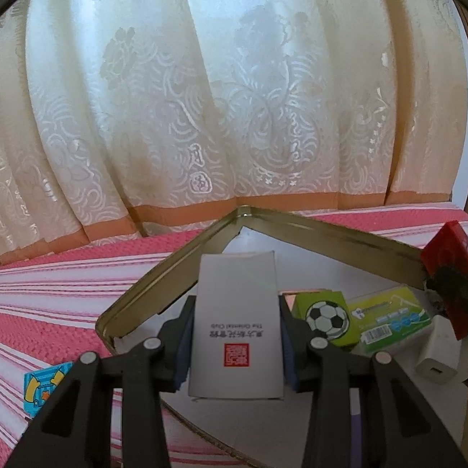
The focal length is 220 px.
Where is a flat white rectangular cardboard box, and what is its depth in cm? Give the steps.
Position in the image: (237, 326)
Edges: (193, 325), (280, 325)
Apparent size = 280 - 193 = 87 px
Actual size: about 4.0 cm
Depth = focal length * actual size / apparent size = 220 * 4.0 / 87 = 10.1 cm
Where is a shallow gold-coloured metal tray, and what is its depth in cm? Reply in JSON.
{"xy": [170, 274], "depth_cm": 18.4}
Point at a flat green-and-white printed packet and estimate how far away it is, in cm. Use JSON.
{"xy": [388, 317], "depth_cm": 12.6}
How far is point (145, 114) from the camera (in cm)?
21.0
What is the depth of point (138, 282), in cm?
15.4
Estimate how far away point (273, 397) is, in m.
0.074
